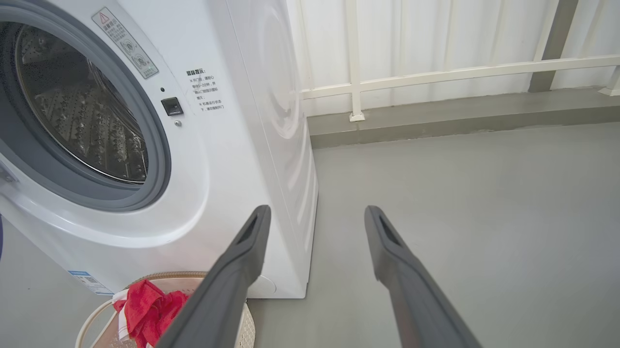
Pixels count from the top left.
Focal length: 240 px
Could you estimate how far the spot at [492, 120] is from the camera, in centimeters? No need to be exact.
98 cm

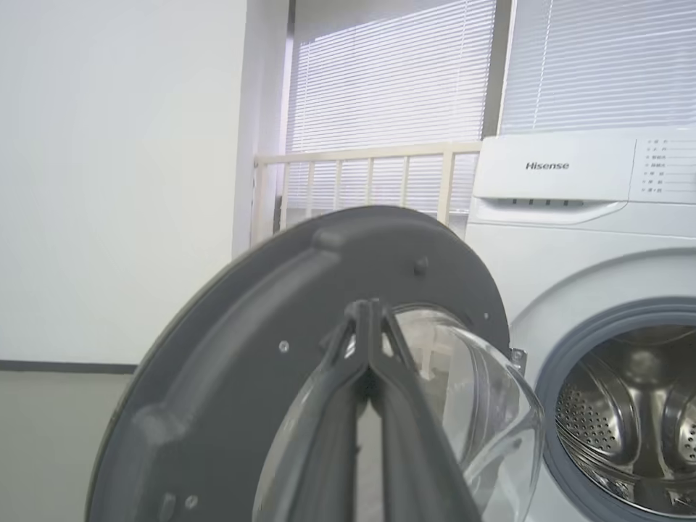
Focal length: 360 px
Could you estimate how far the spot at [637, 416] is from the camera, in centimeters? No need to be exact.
47 cm

